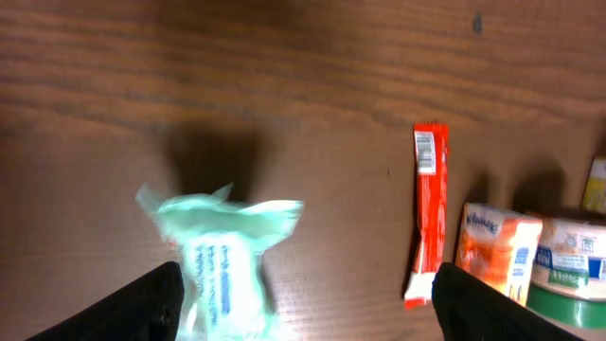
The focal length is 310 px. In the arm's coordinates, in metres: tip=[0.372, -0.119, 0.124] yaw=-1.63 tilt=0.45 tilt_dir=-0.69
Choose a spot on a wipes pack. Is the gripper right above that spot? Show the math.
Wipes pack: at (222, 232)
Where the gripper would land: (253, 199)
Offset right in the image ≈ -0.023 m
Offset up in the image ≈ 0.002 m
Image right, in the arm's axes = (cos(yaw), sin(yaw)) = (cos(-1.63), sin(-1.63)) = (-0.059, -0.998)
Image up, in the arm's axes = (-sin(yaw), cos(yaw)) = (0.998, -0.059)
Move = offset right × image right + offset up × image up = -0.023 × (-0.059, -0.998) + 0.002 × (0.998, -0.059) = (0.003, 0.023) m
New position = tip + move = (0.372, -0.119) + (0.003, 0.023) = (0.375, -0.096) m
Length of the move = √(0.003² + 0.023²) = 0.023 m
Lined up (within 0.02 m)? 0.023 ≥ 0.02, so no
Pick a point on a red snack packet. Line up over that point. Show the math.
Red snack packet: at (430, 133)
Where the gripper would land: (253, 199)
Offset right in the image ≈ 0.143 m
Offset up in the image ≈ 0.050 m
Image right, in the arm's axes = (cos(yaw), sin(yaw)) = (cos(-1.63), sin(-1.63)) = (-0.059, -0.998)
Image up, in the arm's axes = (-sin(yaw), cos(yaw)) = (0.998, -0.059)
Move = offset right × image right + offset up × image up = 0.143 × (-0.059, -0.998) + 0.050 × (0.998, -0.059) = (0.041, -0.146) m
New position = tip + move = (0.372, -0.119) + (0.041, -0.146) = (0.413, -0.265) m
Length of the move = √(0.041² + (-0.146)²) = 0.152 m
Lined up before the move (within 0.02 m)? 0.152 ≥ 0.02, so no
